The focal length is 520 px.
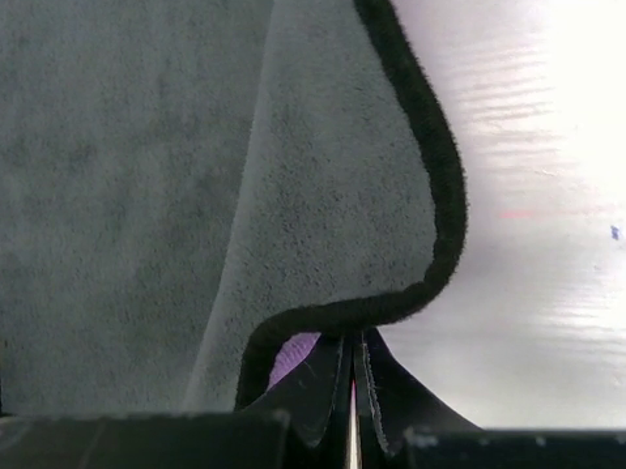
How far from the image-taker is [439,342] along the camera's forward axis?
0.634 ft

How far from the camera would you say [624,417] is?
6.64 inches

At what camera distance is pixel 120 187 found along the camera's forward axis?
0.811ft

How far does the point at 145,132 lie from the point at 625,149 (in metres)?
0.194

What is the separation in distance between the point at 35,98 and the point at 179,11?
0.089 metres

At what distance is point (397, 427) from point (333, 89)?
14.4 cm

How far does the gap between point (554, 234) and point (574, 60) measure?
0.194 feet

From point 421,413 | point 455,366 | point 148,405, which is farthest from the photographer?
point 148,405

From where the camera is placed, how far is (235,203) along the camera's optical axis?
22.4 cm

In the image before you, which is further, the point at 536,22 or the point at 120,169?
the point at 120,169

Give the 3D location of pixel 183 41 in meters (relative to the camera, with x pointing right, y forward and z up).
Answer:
(-0.054, 0.229, 0.082)

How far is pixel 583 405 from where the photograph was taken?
174mm

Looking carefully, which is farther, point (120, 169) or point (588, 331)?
point (120, 169)

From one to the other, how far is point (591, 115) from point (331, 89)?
91 millimetres

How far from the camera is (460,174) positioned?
180 millimetres

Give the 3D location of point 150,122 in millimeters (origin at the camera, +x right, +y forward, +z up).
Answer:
(-71, 238, 49)

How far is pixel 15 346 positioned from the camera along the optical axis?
0.282 meters

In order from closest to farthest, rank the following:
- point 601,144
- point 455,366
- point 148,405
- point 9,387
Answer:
point 601,144
point 455,366
point 148,405
point 9,387

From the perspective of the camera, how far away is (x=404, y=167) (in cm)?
18.3

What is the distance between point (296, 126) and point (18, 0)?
16.6 cm

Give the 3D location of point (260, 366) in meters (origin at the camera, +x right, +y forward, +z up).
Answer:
(-0.017, 0.172, -0.044)

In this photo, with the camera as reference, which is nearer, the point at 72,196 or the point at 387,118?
the point at 387,118

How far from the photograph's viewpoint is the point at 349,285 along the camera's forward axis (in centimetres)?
18.3
